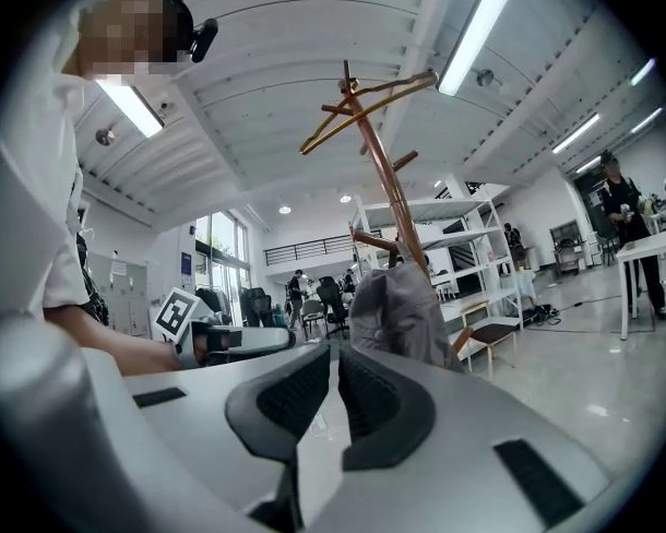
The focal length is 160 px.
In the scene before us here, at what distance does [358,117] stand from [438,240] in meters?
1.694

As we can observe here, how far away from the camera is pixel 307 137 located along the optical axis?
165.7cm

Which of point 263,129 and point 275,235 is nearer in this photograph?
point 263,129

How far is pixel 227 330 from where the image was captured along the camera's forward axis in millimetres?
183

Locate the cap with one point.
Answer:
[399,311]

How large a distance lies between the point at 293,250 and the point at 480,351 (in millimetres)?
6198

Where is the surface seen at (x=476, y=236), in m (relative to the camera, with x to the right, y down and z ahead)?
(1.974, -0.411, 1.806)

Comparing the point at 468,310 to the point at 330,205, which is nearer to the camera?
the point at 468,310

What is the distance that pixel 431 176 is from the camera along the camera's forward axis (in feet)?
7.695

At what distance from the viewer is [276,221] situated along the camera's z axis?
21.174ft

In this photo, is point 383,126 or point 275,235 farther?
point 275,235

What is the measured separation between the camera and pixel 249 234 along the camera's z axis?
6.656 meters

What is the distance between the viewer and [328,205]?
633.4 centimetres

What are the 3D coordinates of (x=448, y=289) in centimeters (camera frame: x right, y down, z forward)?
(310.3, 64.2, 386.6)

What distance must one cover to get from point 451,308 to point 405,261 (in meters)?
1.962

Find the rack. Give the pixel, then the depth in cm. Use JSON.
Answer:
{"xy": [388, 173], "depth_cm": 28.3}

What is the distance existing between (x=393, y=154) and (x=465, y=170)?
1.613 m

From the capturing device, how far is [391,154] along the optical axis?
210.7cm

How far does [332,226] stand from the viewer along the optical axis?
641.8cm
